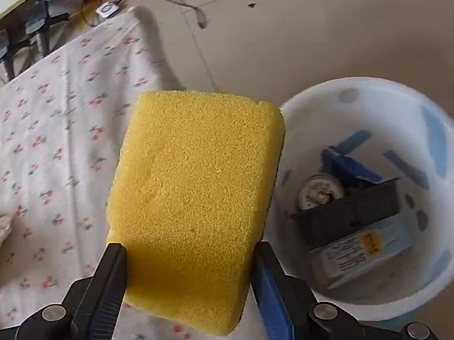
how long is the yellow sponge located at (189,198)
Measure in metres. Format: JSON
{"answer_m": 0.086}

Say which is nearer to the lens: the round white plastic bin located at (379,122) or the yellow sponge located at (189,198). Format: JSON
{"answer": "yellow sponge"}

